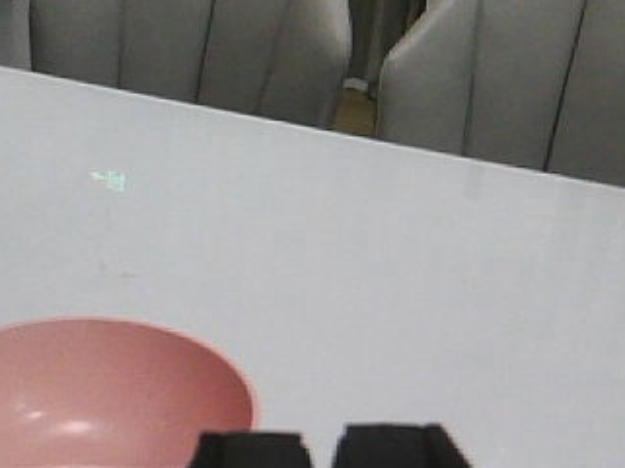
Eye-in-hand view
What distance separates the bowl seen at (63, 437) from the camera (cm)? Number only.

40.7

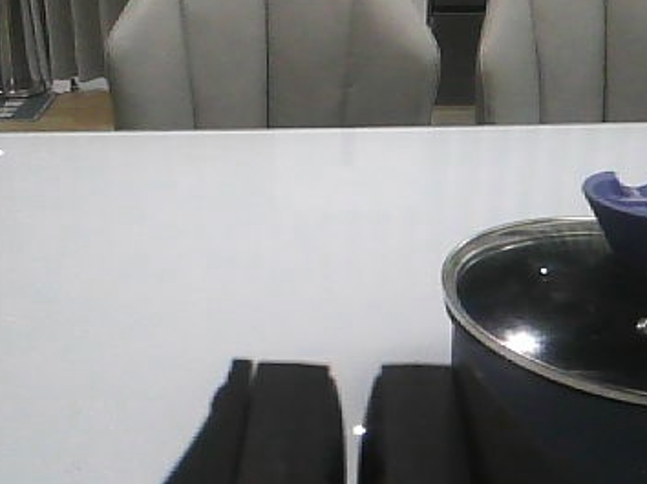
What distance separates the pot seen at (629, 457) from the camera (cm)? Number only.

32.6

